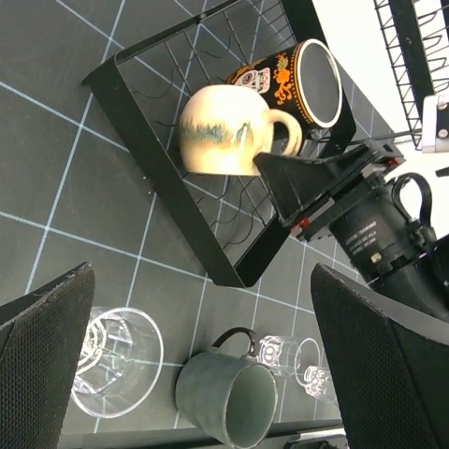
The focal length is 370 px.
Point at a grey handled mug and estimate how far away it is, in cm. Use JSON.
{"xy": [226, 393], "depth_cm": 37.1}
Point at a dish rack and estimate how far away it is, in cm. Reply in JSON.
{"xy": [224, 217], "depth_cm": 50.2}
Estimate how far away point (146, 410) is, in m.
0.402
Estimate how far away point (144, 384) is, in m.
0.309
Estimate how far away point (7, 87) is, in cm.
32.1
